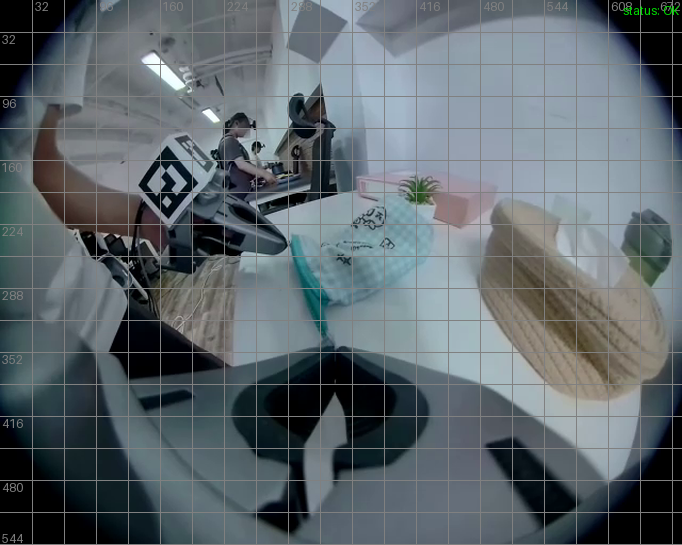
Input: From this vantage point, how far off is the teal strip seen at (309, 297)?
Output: 6.2 inches
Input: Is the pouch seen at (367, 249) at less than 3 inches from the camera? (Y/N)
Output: N
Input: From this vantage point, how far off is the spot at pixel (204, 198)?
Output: 5.7 inches
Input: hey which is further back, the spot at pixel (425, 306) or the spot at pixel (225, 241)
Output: the spot at pixel (225, 241)
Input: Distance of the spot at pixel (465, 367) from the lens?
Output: 3.7 inches
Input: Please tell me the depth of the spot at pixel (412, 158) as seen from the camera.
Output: 22.9 inches
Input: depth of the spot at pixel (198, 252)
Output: 6.7 inches
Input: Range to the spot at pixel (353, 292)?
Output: 6.4 inches
